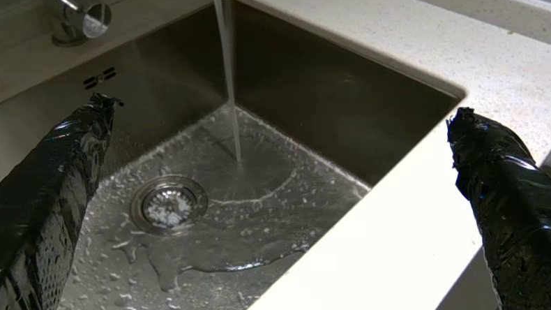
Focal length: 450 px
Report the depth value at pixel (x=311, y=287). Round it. 14 inches
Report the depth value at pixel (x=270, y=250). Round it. 25 inches
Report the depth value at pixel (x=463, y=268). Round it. 14 inches
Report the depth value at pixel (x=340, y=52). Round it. 25 inches
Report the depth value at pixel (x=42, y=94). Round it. 22 inches
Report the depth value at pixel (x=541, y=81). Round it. 22 inches
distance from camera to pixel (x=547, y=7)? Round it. 24 inches
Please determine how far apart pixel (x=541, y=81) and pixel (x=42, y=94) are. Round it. 24 inches
